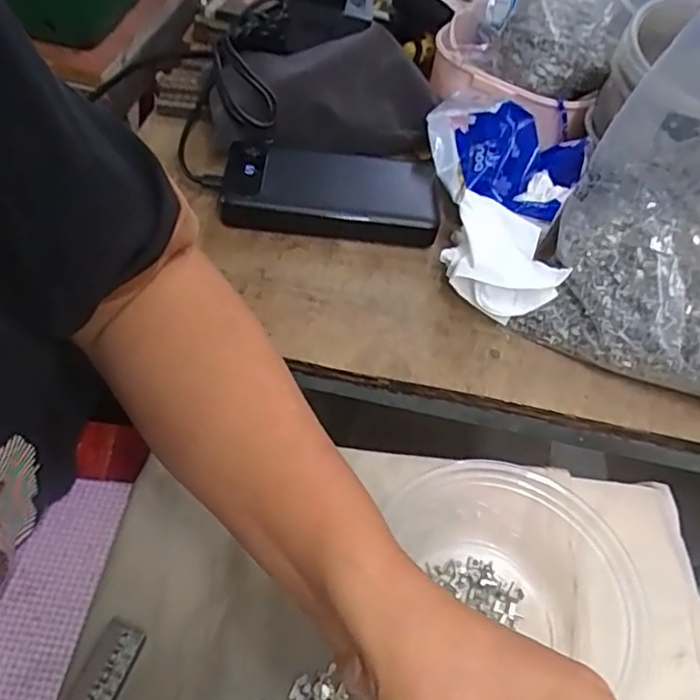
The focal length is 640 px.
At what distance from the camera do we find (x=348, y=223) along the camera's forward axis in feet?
1.480

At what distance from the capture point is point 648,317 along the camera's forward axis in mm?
390

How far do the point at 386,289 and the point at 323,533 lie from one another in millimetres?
237

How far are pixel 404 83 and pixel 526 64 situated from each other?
0.101 meters

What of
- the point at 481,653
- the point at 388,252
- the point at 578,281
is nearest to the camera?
the point at 481,653

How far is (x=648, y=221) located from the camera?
401 millimetres

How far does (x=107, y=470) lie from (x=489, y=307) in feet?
0.857

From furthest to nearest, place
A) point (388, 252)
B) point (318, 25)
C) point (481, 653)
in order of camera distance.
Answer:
point (318, 25), point (388, 252), point (481, 653)

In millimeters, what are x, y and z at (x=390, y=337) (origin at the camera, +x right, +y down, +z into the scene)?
(27, -8, 416)

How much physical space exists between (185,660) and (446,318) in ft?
0.840

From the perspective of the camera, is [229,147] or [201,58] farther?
[201,58]

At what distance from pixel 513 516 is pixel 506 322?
0.420 ft

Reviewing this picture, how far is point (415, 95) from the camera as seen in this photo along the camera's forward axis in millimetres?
536

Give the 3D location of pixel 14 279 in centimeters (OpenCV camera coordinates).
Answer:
(-13.1, -2.7, 24.8)

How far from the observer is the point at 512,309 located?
420mm

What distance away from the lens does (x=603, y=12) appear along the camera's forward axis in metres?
0.515

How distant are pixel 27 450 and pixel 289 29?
0.423 metres

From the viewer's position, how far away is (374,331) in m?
0.419

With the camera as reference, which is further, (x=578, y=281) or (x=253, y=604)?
(x=578, y=281)

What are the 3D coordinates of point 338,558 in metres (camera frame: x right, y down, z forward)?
(-0.004, 0.075, 0.230)

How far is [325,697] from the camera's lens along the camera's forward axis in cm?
30.8

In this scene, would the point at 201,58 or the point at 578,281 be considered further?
the point at 201,58

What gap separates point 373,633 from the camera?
21.1 centimetres
